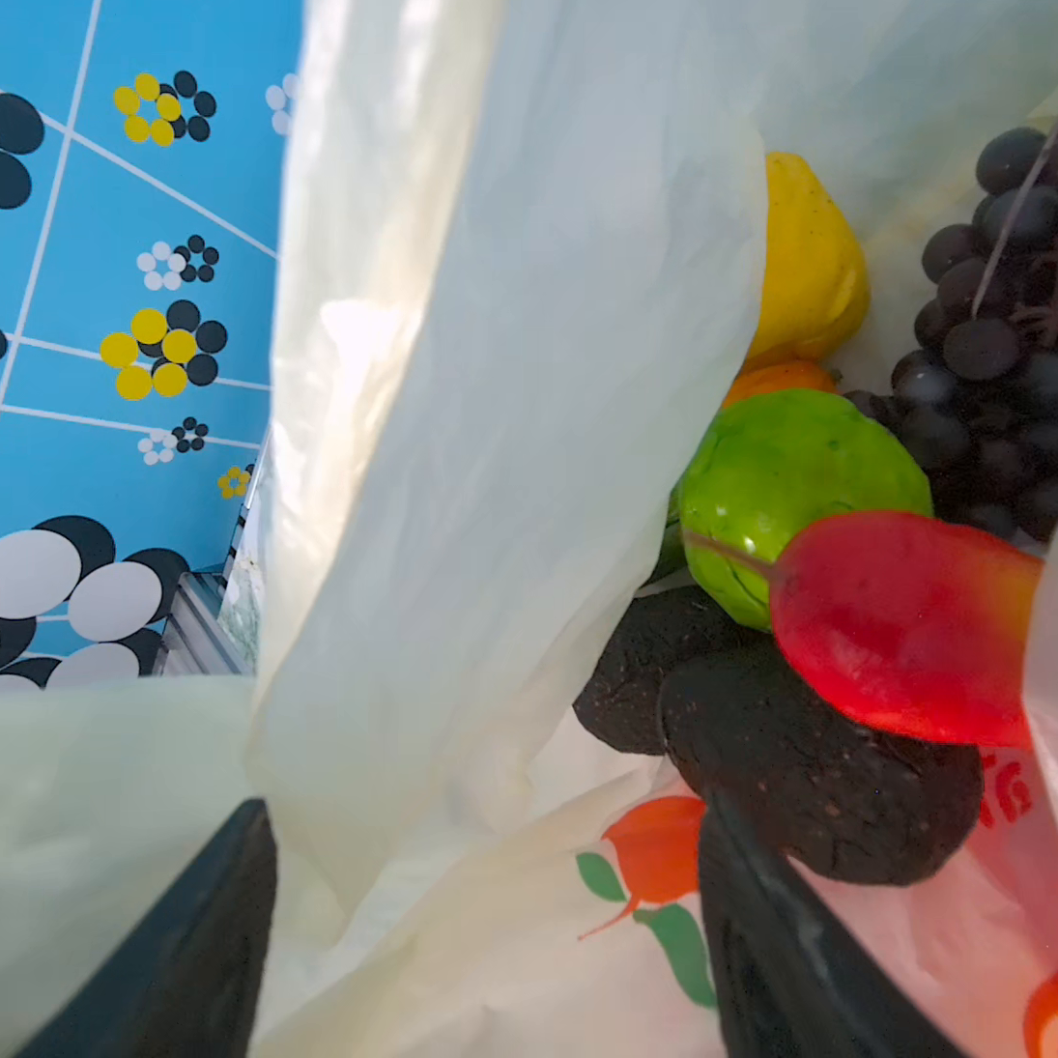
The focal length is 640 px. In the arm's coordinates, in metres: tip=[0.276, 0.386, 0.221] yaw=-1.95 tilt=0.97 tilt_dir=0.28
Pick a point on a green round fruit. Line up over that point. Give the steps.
Green round fruit: pixel (793, 460)
Going straight down, the gripper lands at: (761, 734)
Error right in the image ≈ 0.018 m
Error up in the image ≈ 0.071 m
Image right, in the arm's axes = (cos(yaw), sin(yaw)) = (cos(-1.95), sin(-1.95)) = (-0.370, -0.929)
Image up, in the arm's axes = (-sin(yaw), cos(yaw)) = (0.929, -0.370)
Move = error right · image right + error up · image up = 0.018 · (-0.370, -0.929) + 0.071 · (0.929, -0.370) = (0.059, -0.043) m
Target = tip + move = (0.276, 0.386) + (0.059, -0.043) = (0.335, 0.343) m
Length of the move = √(0.059² + (-0.043)²) = 0.073 m
Lined up before the move (within 0.02 m)? 0.073 ≥ 0.02, so no
